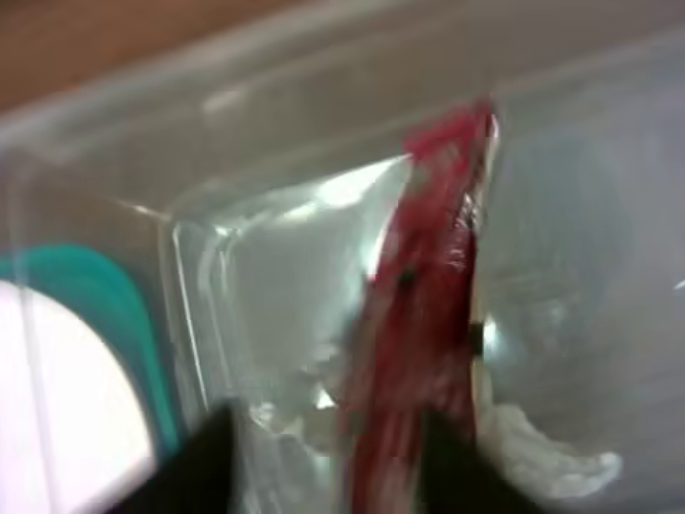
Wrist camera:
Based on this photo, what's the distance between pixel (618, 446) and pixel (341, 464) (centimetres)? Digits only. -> 11.0
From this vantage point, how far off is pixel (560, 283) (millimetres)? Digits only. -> 190
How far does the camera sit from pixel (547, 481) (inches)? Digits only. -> 7.3
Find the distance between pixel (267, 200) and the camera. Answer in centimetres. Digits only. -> 20.9
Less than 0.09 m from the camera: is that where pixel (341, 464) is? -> No
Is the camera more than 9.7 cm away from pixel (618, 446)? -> Yes
